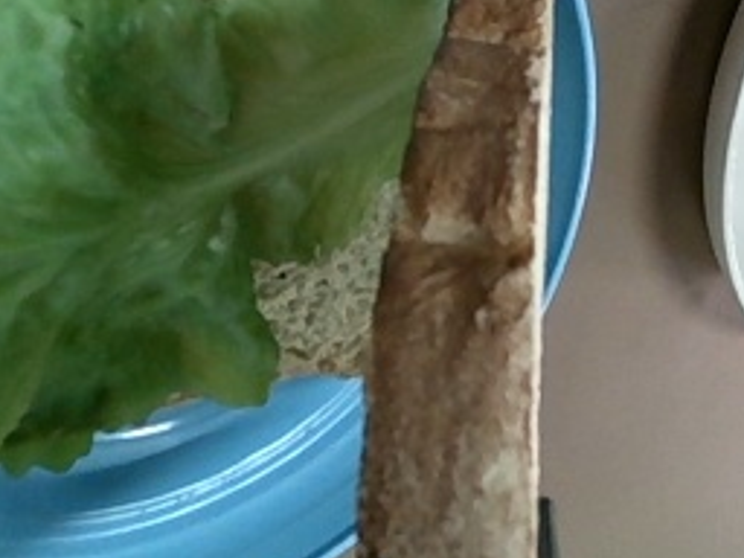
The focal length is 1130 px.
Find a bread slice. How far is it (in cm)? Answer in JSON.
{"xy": [454, 376], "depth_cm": 12.2}
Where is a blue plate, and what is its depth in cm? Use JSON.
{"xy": [196, 512], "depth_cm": 26.3}
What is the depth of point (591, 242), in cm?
34.3
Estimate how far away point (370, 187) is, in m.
0.20
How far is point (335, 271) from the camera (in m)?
0.22
